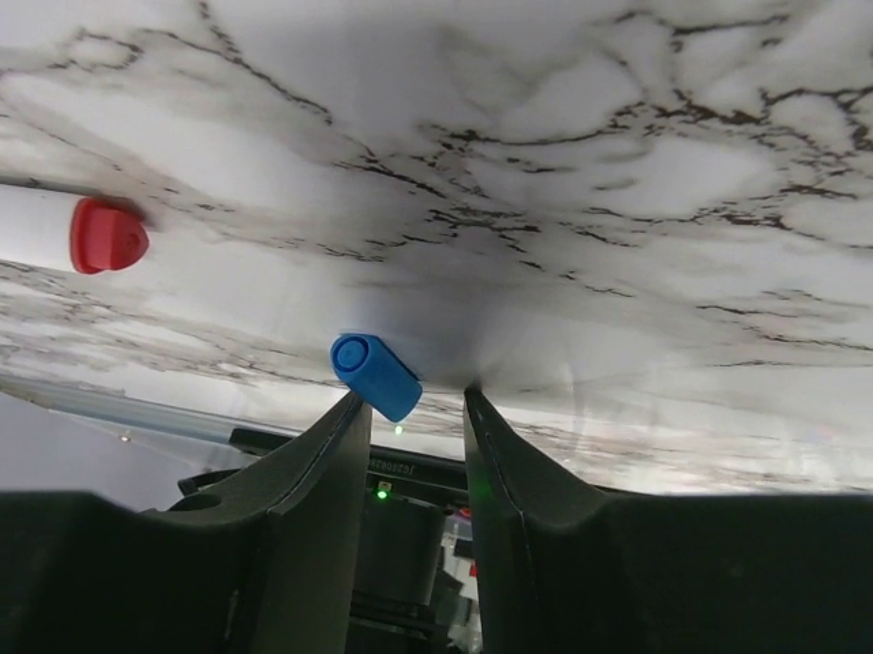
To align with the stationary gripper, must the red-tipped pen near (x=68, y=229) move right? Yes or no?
Yes.
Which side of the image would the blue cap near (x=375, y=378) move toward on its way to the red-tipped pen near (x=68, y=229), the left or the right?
Left.
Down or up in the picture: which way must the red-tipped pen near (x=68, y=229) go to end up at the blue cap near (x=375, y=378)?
Down.
